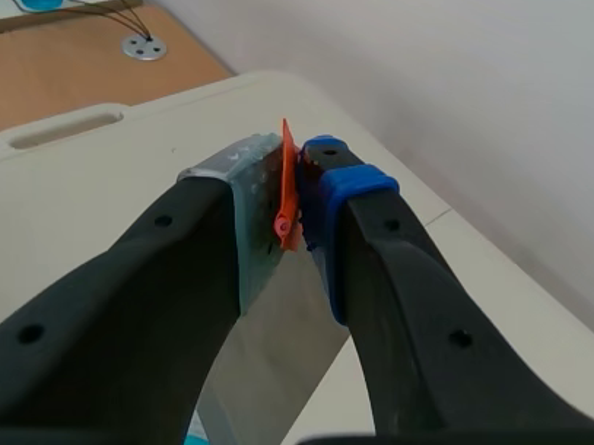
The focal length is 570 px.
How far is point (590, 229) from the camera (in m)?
0.64
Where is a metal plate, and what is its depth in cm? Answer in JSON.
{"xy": [135, 45], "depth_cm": 98.5}
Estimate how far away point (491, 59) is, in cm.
65.4
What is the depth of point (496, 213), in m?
0.72
